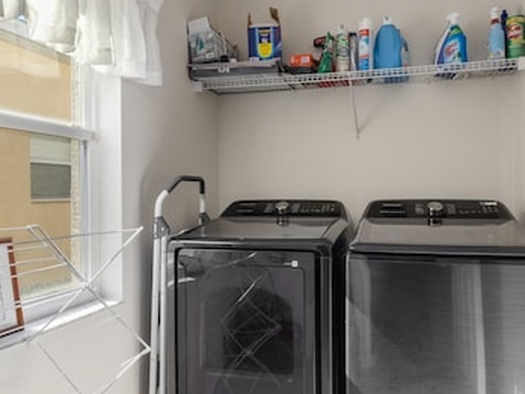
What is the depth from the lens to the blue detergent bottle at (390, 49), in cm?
218.0
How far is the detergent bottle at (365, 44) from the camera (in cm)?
218.0
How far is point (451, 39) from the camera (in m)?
2.111
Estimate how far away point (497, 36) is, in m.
2.037
